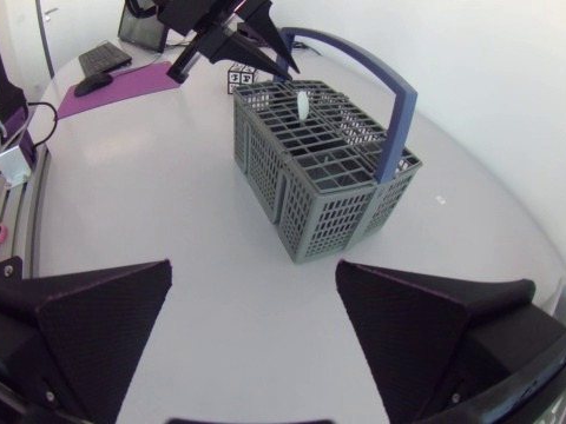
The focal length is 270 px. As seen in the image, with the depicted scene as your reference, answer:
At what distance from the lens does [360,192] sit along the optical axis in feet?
0.78

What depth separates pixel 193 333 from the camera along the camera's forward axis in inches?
9.37

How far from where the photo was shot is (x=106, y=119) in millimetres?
465

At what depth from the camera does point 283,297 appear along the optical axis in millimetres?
279

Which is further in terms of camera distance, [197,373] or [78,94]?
[78,94]

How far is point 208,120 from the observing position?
484 mm

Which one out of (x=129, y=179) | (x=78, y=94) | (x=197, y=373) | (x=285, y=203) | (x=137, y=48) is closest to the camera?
(x=197, y=373)

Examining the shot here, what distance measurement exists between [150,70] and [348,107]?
652mm

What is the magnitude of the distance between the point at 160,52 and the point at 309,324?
93.0cm

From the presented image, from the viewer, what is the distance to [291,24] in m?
0.94

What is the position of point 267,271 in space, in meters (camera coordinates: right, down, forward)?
(-0.017, 0.067, 0.297)

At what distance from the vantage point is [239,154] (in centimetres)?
37.1

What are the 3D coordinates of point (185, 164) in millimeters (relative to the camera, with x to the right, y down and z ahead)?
(-151, -74, 395)

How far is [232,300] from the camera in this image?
269 mm

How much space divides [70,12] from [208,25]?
9.066ft

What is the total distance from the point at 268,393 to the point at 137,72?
0.84m

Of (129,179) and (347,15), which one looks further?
(347,15)

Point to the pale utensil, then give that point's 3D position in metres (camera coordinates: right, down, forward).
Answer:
[302, 104], at (0.023, -0.118, 0.279)

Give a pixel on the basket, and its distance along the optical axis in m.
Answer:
[326, 176], 0.238 m
